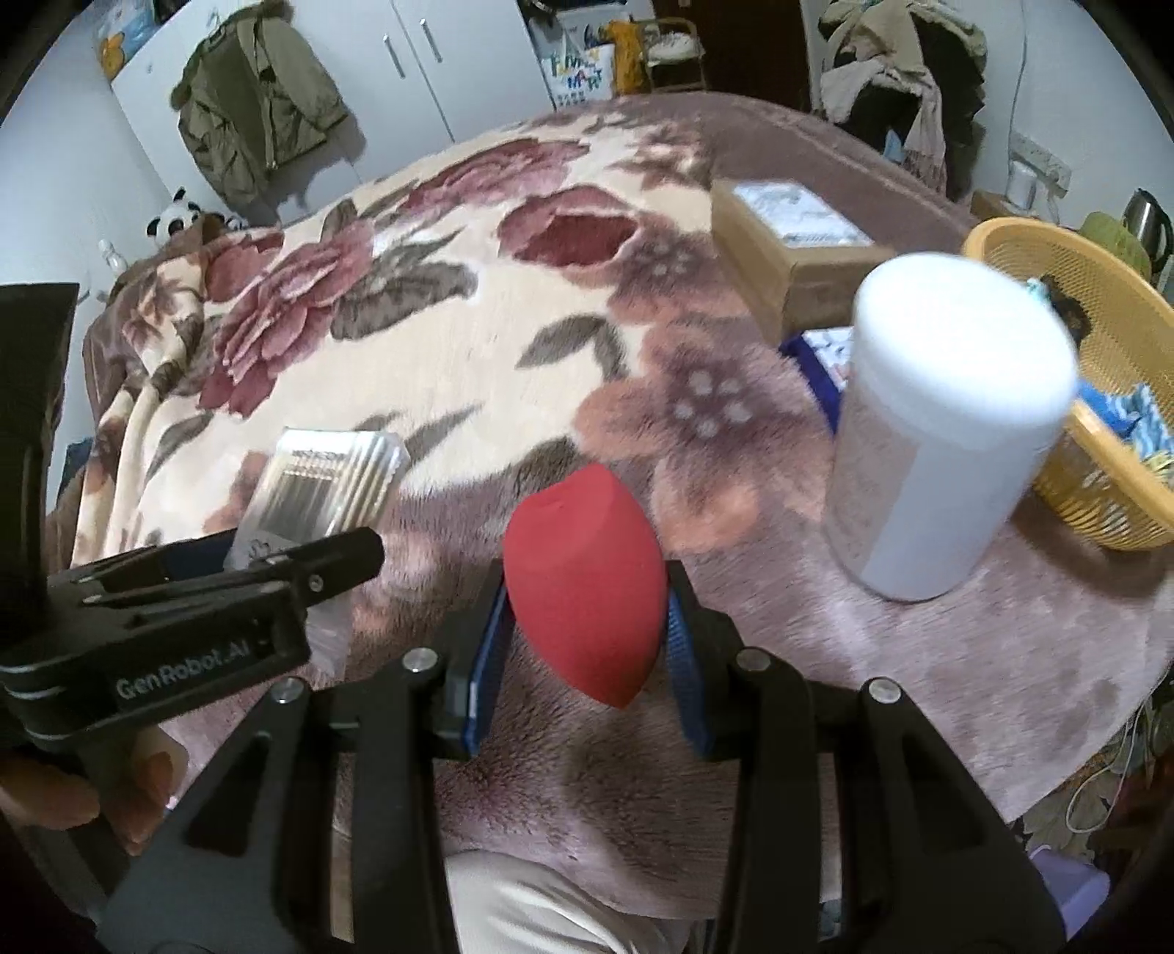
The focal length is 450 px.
Measured point to point, the red makeup sponge seen at (580, 551) and the blanket seen at (523, 303) are 351mm apart.
Edge to edge, the red makeup sponge seen at (580, 551) spans 37mm.
The white canister seen at (960, 395) sits 100mm from the camera.
